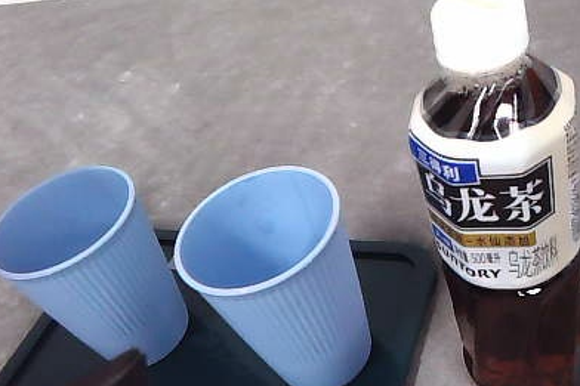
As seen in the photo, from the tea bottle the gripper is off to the left.
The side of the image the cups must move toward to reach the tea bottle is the right.
